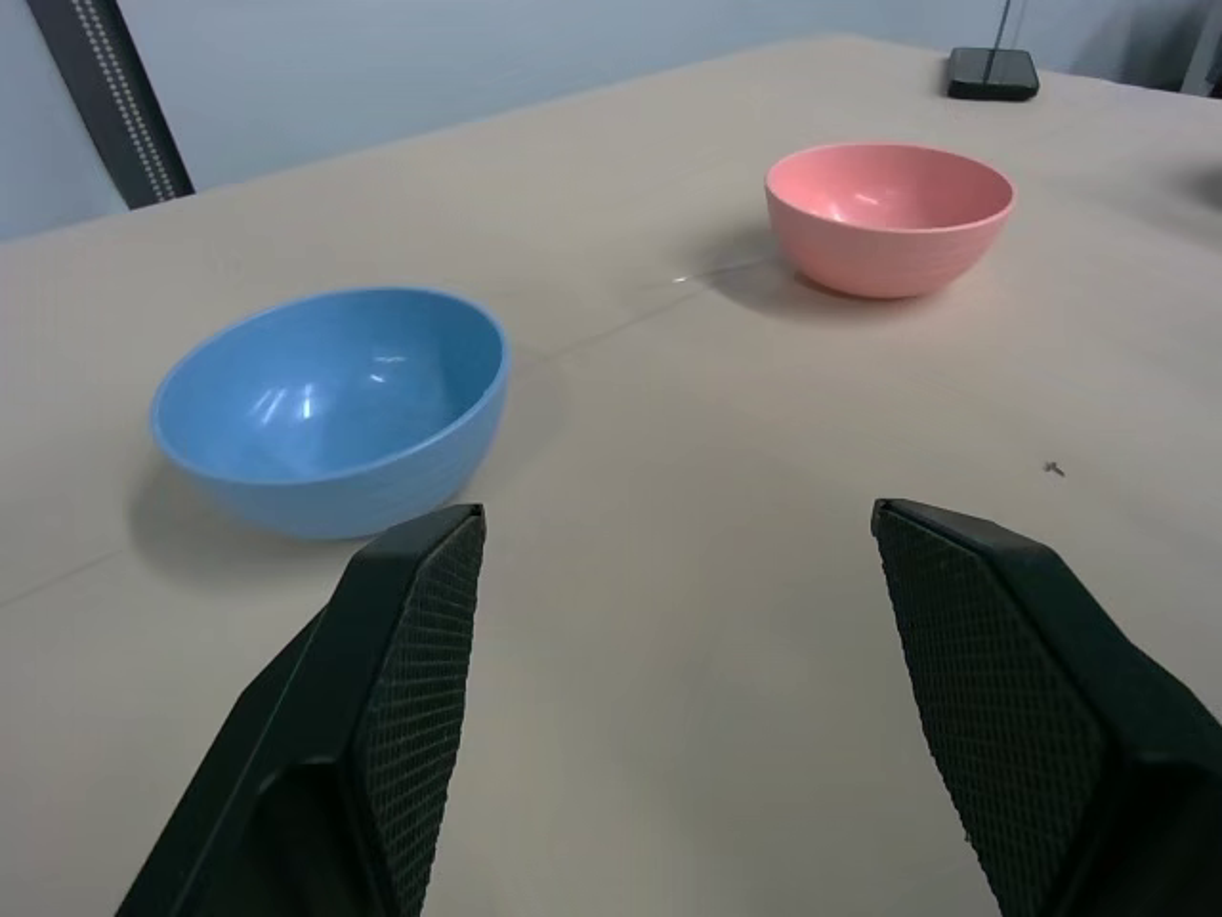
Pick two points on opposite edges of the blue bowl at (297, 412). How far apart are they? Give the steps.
Actual size ≈ 13.0 cm
Edges: (149, 412), (503, 412)
Apparent size = 503 − 149 = 354 px
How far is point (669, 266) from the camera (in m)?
0.462
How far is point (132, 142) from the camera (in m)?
0.762
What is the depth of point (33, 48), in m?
0.696
